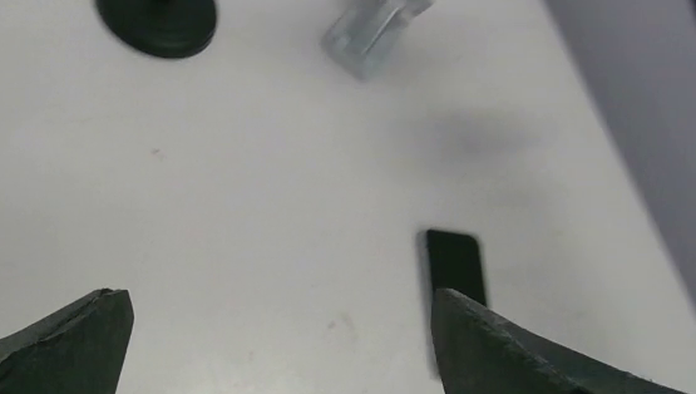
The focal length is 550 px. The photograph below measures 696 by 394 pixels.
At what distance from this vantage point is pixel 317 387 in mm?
431

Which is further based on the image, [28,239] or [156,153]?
[156,153]

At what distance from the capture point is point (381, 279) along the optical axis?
504 millimetres

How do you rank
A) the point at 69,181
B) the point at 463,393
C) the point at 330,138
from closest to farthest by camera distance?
the point at 463,393 < the point at 69,181 < the point at 330,138

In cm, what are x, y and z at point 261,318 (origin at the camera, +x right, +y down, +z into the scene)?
(-7.0, 9.8, 43.1)

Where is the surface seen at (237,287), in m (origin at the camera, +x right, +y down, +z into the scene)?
(-0.090, 0.074, 0.432)

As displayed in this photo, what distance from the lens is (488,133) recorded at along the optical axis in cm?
66.0

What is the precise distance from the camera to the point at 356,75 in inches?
23.32

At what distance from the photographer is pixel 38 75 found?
421 mm

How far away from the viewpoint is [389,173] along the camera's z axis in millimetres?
561

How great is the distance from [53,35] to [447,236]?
15.90 inches

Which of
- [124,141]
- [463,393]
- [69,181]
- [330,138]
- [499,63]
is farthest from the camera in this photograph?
[499,63]

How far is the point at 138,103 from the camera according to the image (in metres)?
0.455

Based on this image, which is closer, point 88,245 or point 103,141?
point 88,245

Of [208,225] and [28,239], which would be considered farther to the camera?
[208,225]

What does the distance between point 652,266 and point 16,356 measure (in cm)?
76.0

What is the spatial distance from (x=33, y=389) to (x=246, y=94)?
44.9cm

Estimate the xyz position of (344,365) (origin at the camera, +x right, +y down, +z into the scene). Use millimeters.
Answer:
(-4, 141, 450)

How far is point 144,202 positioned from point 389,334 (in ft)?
0.786

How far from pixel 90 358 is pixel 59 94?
1.238 ft

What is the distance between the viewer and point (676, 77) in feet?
2.493

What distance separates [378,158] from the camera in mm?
562

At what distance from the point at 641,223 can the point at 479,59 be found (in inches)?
11.58
